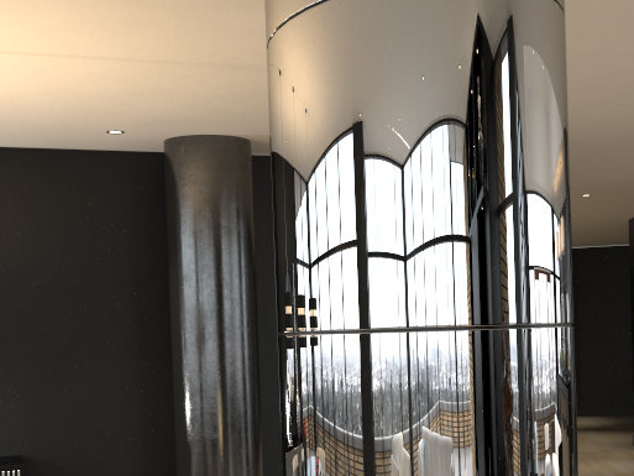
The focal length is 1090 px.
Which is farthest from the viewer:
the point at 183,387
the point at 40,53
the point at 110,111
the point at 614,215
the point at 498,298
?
the point at 614,215

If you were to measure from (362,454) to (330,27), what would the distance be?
2.49 ft

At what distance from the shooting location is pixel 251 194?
7159 millimetres

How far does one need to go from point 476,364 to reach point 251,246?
531 centimetres

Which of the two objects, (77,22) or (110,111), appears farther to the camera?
(110,111)

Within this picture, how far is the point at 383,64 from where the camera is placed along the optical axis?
1.91 m

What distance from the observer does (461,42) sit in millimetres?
1876

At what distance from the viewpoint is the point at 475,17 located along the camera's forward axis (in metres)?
1.88

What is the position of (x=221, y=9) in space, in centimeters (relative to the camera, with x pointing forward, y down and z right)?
(436, -87, -36)

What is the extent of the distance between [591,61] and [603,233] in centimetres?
994

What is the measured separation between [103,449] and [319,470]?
5.55 metres

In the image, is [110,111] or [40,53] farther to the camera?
[110,111]

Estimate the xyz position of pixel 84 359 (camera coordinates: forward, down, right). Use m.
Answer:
(7.31, 0.80, -1.51)

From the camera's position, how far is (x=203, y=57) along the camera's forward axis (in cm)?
509

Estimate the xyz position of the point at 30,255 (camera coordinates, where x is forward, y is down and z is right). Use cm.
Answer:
(728, 13, -183)

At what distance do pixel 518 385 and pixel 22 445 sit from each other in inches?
230

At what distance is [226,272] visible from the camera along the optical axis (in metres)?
6.92

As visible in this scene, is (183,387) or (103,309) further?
(103,309)

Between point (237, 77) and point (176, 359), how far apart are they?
2217mm

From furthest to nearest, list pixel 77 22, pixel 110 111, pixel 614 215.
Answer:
pixel 614 215 → pixel 110 111 → pixel 77 22

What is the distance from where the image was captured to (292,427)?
2.12m

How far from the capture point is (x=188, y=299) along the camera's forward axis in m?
6.92

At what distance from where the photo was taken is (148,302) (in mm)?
7459
